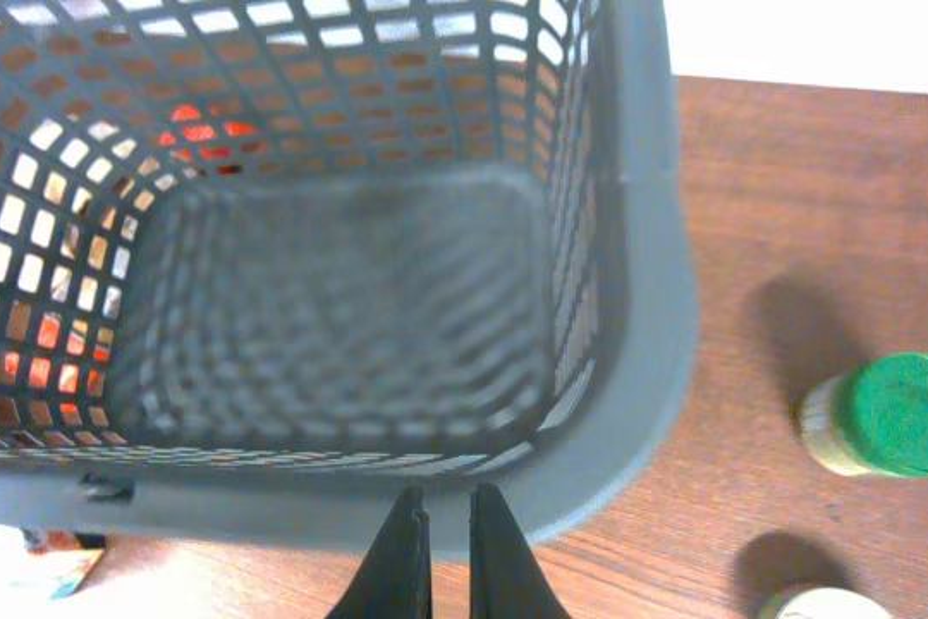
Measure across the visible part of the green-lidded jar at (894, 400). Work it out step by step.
Actual size ≈ 6.5 cm
Edges: (891, 356), (901, 476)
Size in pixels = √((901 − 891)² + (476 − 356)²) = 120 px
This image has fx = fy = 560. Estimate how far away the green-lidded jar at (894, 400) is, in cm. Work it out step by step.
Depth = focal length × actual size / size in pixels = 560 × 6.5 / 120 = 30.3 cm
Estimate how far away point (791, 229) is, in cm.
42.6
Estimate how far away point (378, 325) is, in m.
0.437
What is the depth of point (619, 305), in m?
0.150
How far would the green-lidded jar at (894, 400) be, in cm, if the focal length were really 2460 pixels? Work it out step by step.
Depth = focal length × actual size / size in pixels = 2460 × 6.5 / 120 = 133.2 cm
